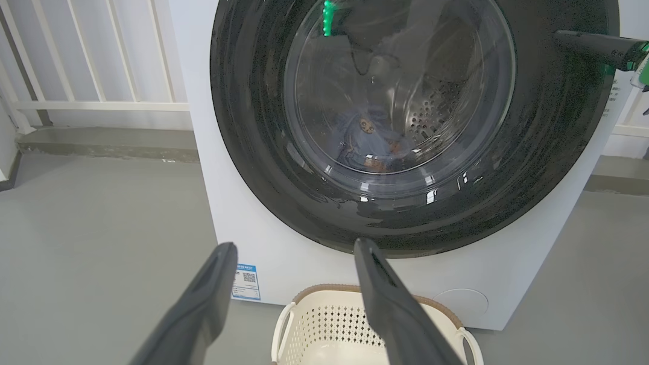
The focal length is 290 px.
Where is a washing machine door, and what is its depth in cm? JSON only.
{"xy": [257, 137], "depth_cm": 40.9}
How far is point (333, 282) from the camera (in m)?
0.556
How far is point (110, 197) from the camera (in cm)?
106.5
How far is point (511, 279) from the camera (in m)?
0.482
